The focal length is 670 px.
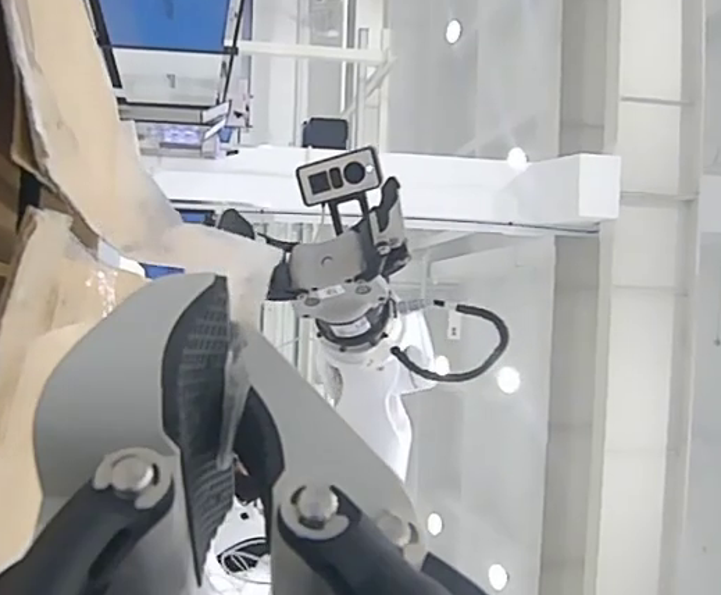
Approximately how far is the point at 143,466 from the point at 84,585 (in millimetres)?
17

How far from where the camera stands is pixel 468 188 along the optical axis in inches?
238.30

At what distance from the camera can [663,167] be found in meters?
5.847

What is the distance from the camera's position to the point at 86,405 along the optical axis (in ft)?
0.313

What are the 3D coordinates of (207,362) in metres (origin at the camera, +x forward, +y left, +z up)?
(0.115, 0.027, -0.011)

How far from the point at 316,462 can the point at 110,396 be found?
0.108ft

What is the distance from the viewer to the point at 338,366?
55.4 cm

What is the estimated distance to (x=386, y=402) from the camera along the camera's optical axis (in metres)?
0.571

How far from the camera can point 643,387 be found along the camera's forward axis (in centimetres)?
585.5

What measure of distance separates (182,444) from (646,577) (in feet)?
21.834

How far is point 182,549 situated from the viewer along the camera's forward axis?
8.9 centimetres

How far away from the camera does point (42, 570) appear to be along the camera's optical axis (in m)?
0.072

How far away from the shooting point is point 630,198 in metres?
5.796

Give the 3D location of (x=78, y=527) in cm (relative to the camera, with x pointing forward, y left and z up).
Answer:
(7.8, 3.5, -2.9)

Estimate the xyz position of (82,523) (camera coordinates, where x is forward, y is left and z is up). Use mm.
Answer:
(79, 35, -29)
